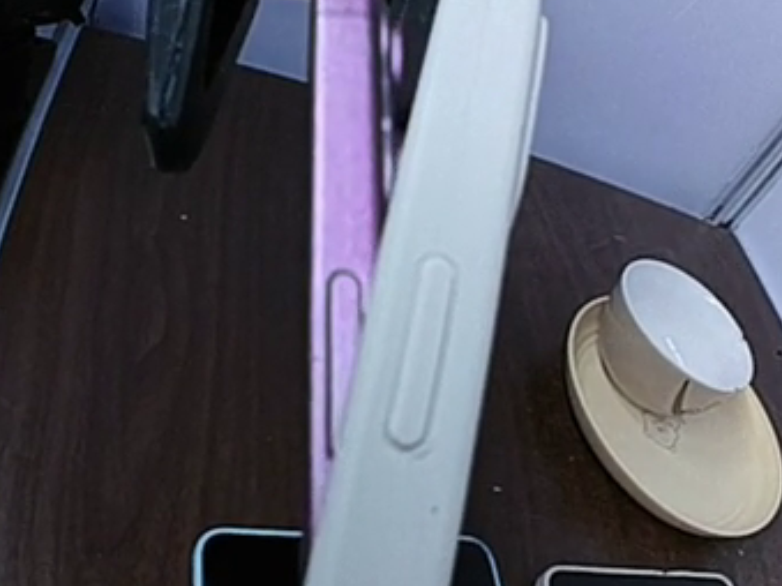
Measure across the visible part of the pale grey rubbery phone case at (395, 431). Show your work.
Actual span ~ 1.1 cm
Endpoints: (345, 424), (475, 444)
Span in pixels = sqrt((475 - 345)**2 + (444 - 424)**2) = 132 px
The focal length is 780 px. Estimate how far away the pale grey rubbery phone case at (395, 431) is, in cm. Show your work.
Depth = focal length * actual span / span in pixels = 780 * 1.1 / 132 = 6.5 cm
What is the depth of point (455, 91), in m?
0.076
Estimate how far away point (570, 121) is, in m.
0.747
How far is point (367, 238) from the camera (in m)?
0.075
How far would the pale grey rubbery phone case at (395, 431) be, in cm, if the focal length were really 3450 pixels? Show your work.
Depth = focal length * actual span / span in pixels = 3450 * 1.1 / 132 = 28.8 cm
